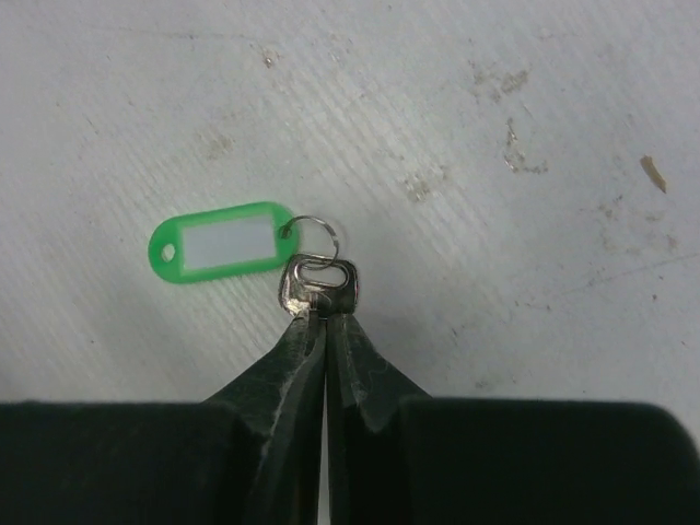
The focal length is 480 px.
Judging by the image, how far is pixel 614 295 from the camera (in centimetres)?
14.9

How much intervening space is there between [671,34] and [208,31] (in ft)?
0.461

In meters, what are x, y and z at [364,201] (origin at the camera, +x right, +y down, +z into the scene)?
(0.005, -0.019, 0.149)

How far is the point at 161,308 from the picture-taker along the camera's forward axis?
0.506 feet

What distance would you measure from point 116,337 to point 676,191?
18.3 centimetres

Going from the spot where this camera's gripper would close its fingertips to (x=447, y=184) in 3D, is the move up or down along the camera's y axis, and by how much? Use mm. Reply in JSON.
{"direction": "up", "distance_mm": 42}

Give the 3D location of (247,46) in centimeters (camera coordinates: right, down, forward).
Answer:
(-3.2, -6.8, 14.7)

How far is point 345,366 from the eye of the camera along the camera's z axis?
0.097 metres

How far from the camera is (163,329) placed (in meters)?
0.155

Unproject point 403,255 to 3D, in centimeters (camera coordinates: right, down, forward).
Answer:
(1.7, -0.2, 15.0)

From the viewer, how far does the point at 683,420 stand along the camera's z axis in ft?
0.494

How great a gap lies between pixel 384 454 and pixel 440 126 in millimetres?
120

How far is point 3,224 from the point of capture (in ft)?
0.506

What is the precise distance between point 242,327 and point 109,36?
10.3cm

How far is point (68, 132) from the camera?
5.95 inches

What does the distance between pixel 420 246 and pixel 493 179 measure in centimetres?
3.0

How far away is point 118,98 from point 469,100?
0.366ft

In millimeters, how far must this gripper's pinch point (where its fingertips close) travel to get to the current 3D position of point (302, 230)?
29

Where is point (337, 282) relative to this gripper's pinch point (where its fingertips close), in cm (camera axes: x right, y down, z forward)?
(0.4, -1.2, 0.1)

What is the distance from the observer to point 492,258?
149 millimetres

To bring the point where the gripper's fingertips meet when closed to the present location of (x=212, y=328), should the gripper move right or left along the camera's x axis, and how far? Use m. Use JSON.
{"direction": "left", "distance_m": 0.037}

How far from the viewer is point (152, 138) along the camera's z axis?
0.494 ft
